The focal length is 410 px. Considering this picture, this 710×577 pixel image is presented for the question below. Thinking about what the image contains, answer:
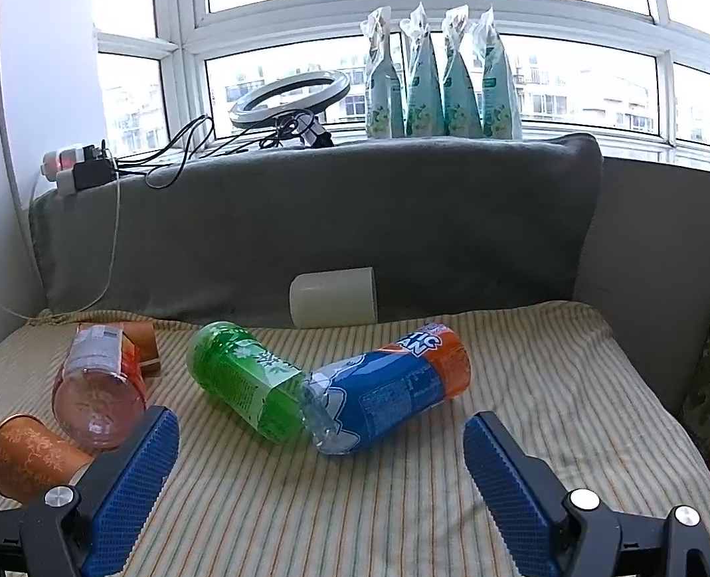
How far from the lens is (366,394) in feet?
0.853

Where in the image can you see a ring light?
(291, 96)

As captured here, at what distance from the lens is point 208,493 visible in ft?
0.810

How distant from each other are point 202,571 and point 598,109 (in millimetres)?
1468

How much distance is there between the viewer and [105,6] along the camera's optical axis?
75.4cm

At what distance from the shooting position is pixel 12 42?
1.425 ft

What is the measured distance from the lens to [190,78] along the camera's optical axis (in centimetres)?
110.3

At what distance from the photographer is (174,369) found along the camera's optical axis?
1.307 ft

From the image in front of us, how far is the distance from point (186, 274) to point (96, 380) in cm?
26.6

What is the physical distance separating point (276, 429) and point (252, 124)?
585mm

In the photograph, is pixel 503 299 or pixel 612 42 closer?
pixel 503 299

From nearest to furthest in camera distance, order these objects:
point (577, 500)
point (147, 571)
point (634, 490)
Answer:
1. point (577, 500)
2. point (147, 571)
3. point (634, 490)

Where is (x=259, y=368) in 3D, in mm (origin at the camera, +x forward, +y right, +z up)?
(295, -71, -60)

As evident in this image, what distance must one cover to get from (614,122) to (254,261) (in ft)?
4.152

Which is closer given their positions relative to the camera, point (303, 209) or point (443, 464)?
point (443, 464)

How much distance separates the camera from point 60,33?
1.810ft

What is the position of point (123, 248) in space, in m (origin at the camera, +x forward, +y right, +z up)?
(0.508, -0.322, 0.059)

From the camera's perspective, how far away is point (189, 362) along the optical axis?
1.105 ft
